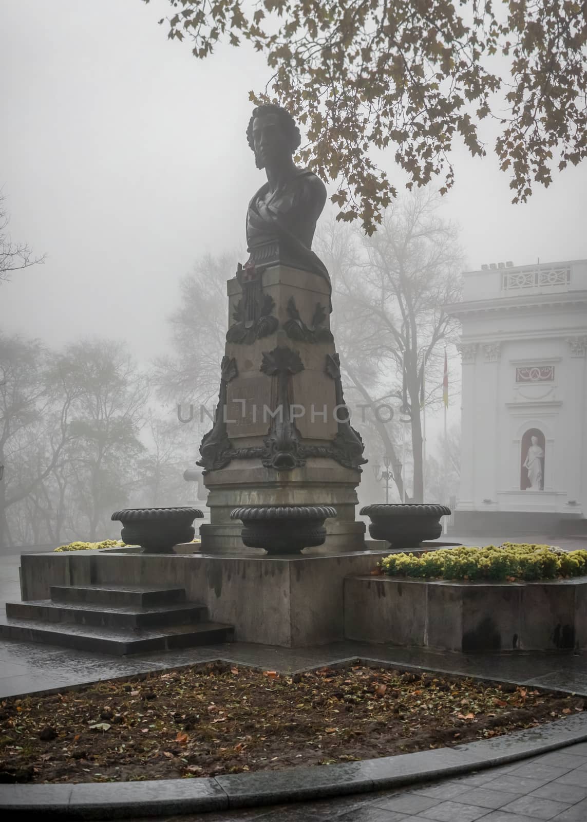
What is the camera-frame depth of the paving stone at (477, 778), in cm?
461.3
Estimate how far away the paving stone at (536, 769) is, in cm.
466.8
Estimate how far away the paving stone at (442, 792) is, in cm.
444.9
